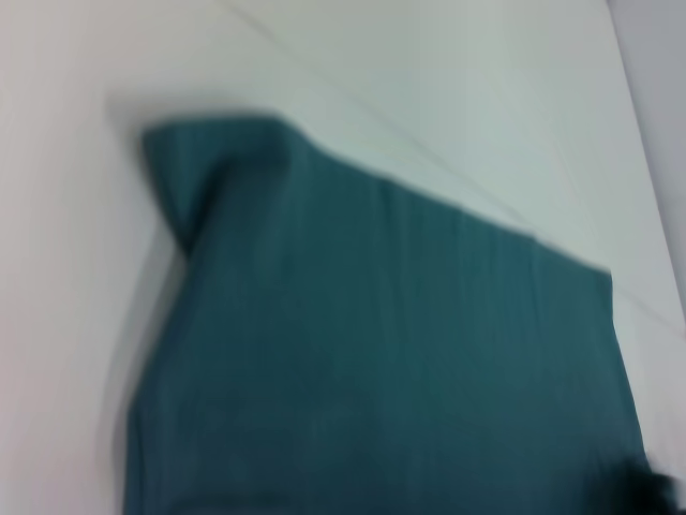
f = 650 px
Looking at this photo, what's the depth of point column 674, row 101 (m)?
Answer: Around 0.95 meters
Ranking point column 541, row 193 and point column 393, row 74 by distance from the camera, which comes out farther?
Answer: Point column 541, row 193
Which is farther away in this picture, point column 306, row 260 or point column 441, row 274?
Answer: Point column 441, row 274
